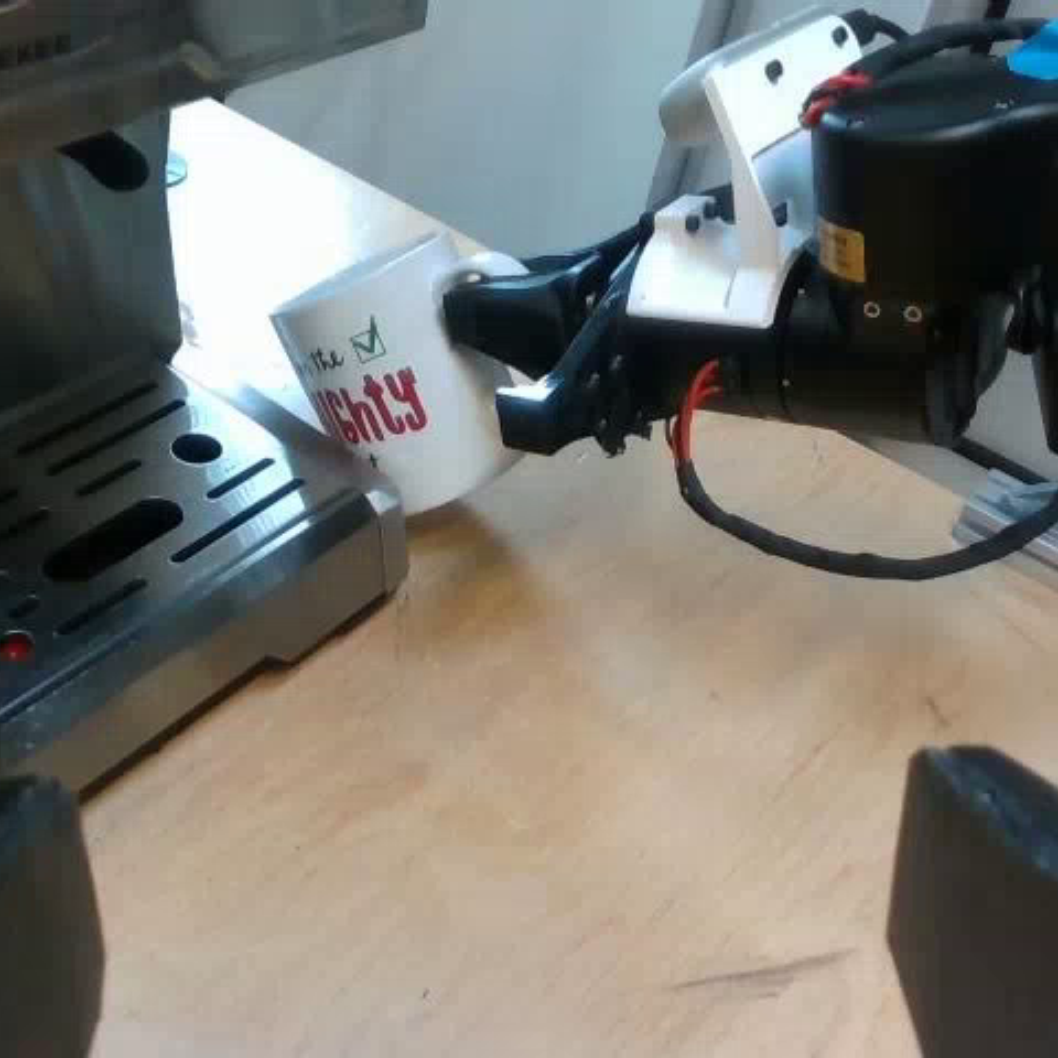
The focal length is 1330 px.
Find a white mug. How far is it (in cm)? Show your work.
Pixel: (404, 395)
Edges: (378, 256), (489, 479)
Span in pixels = sqrt((489 - 378)^2 + (479 - 256)^2) = 249 px
Real span: about 9.6 cm
Depth = focal length * real span / span in pixels = 1330 * 9.6 / 249 = 51.3 cm
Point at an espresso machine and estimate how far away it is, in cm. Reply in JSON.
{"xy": [27, 545], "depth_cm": 44.7}
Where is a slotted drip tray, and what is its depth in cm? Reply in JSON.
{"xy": [124, 545], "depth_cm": 46.5}
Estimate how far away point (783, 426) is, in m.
0.672
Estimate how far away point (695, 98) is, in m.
0.399
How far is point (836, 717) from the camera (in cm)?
53.0
